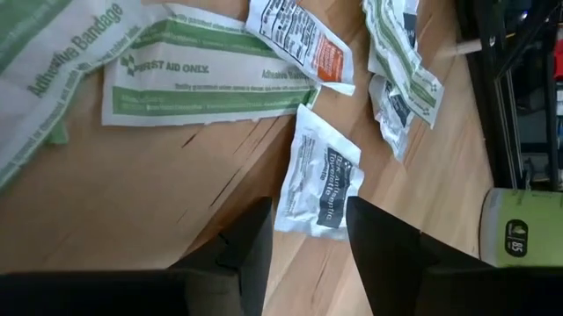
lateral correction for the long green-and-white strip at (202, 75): 0.037 m left
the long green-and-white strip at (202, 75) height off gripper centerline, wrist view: 0.049 m up
